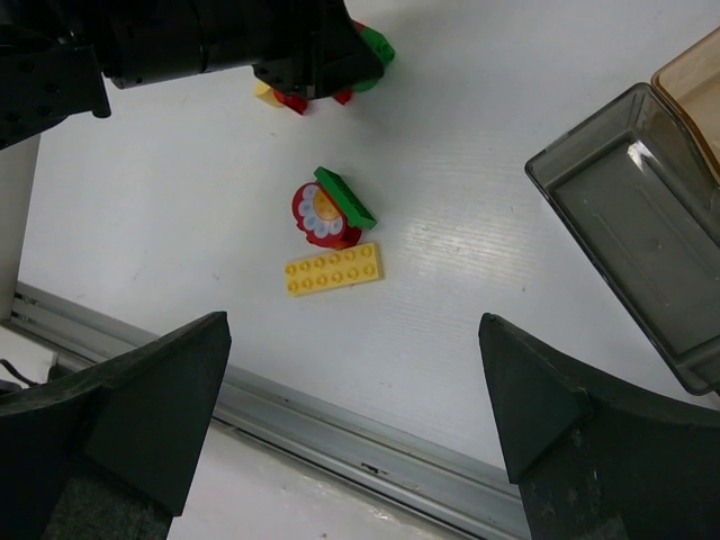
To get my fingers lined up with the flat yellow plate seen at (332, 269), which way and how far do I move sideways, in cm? left 2.9 cm
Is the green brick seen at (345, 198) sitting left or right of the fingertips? left
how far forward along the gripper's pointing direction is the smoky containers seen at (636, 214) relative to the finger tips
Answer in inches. 5.5 in
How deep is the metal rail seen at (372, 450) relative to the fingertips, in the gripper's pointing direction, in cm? 4.4 cm
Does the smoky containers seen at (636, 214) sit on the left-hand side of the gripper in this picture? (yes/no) no
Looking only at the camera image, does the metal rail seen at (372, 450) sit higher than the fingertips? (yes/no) no
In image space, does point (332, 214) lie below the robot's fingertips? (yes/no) no
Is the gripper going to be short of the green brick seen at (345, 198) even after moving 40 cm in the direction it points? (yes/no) no
